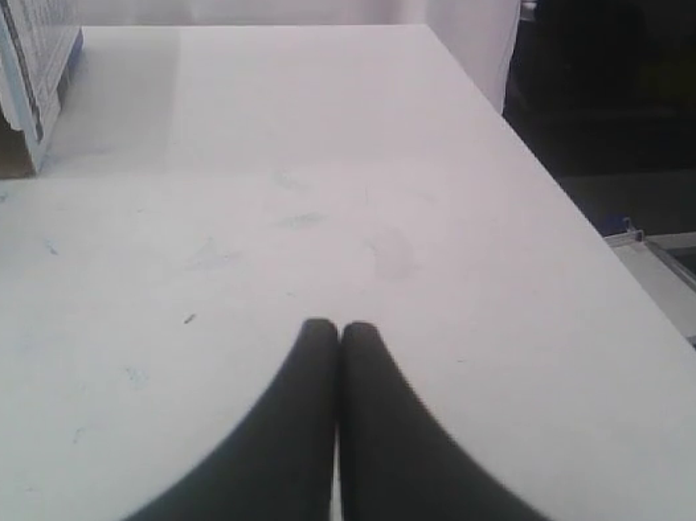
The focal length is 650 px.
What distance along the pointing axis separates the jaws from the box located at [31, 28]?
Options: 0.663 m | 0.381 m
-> 0.381 m
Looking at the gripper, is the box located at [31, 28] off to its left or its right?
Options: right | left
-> left
